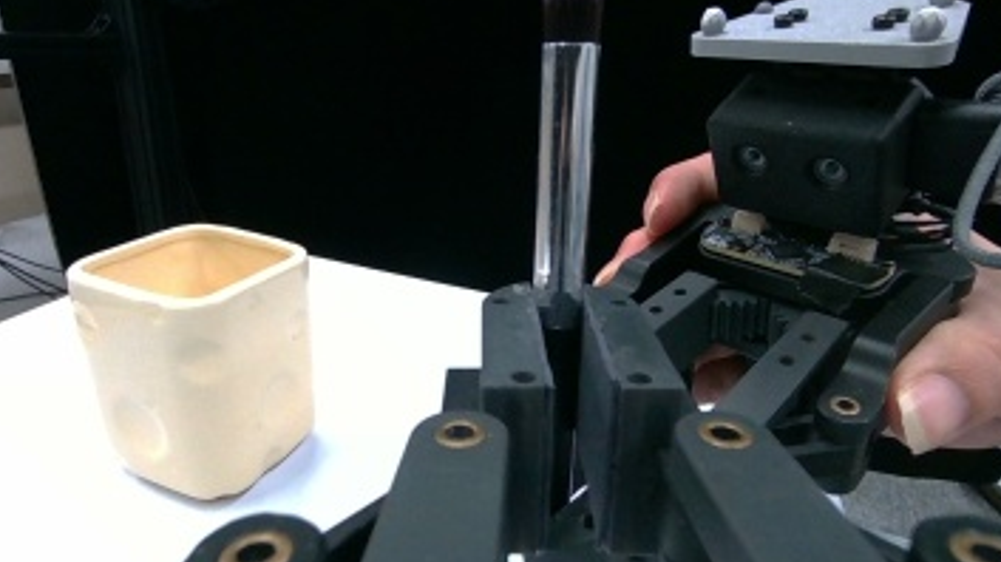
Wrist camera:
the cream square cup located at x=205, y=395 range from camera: 26.7 centimetres
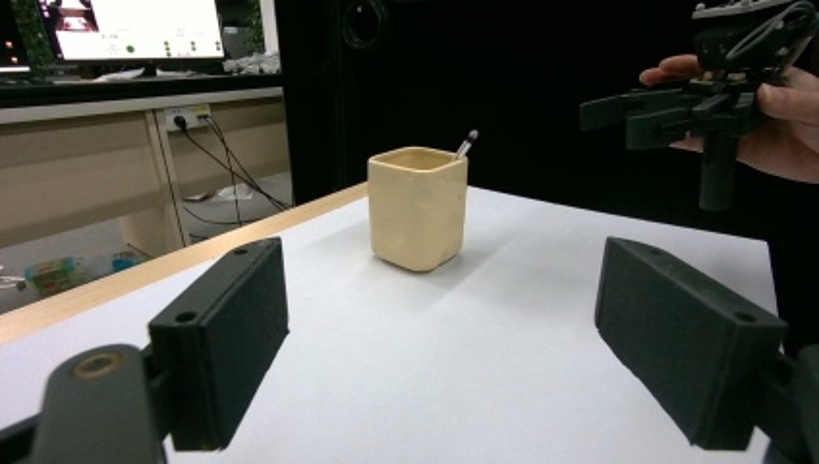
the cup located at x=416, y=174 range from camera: 38.7 centimetres
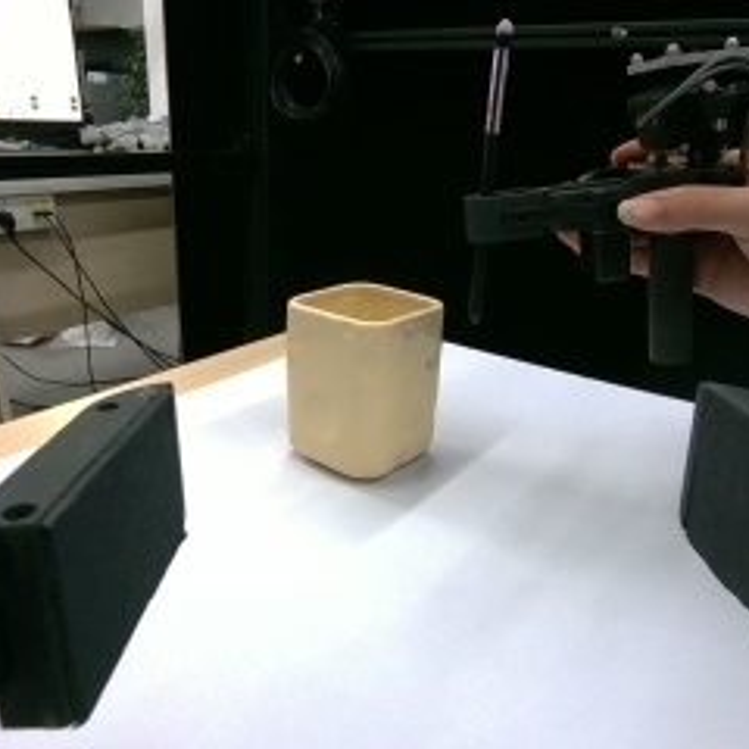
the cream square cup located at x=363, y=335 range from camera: 40.4 centimetres
